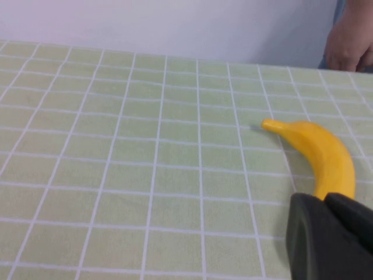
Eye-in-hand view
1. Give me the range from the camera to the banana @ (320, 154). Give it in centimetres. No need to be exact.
36
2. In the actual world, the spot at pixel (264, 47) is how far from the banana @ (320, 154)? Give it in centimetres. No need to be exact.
52
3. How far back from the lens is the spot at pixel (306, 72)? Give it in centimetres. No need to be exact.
56
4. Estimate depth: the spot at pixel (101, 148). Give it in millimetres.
384
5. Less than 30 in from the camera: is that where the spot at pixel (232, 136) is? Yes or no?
yes
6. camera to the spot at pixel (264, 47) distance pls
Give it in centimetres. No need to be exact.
82
